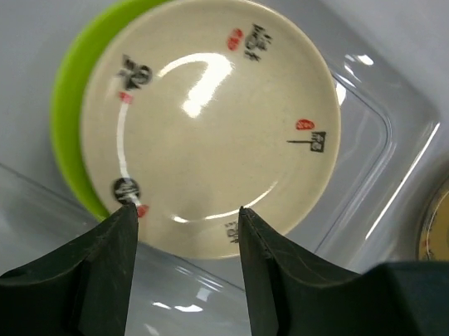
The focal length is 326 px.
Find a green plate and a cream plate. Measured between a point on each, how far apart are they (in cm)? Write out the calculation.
Green plate: pixel (73, 108), depth ≈ 17.5 cm
Cream plate: pixel (206, 116), depth ≈ 19.7 cm
Gap in the image plane ≈ 7.2 cm
Depth gap = 19.7 − 17.5 = 2.2 cm
Distance = √(gap in the image plane² + depth gap²) = √(7.2² + 2.2²) = 7.5 cm
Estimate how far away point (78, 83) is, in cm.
17.3
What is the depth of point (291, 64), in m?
0.191
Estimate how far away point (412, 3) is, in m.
0.239
